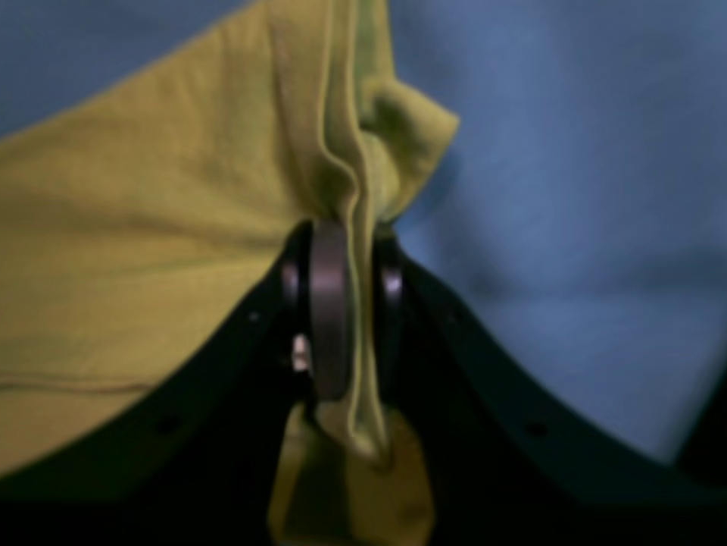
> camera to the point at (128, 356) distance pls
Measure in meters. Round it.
0.13 meters
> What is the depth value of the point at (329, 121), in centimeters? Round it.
11 centimeters
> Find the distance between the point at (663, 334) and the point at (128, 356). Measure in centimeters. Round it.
15 centimeters
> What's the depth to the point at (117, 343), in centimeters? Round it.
13 centimeters
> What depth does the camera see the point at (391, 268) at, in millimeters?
92 millimeters
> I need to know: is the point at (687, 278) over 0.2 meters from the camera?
no
